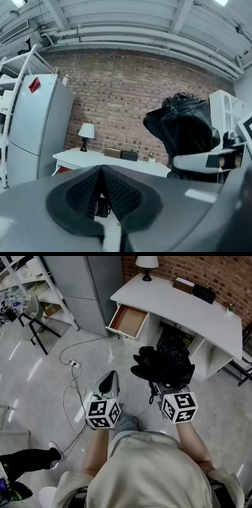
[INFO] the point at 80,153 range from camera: 41 inches
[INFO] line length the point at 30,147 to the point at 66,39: 77 inches
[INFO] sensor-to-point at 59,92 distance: 33 inches
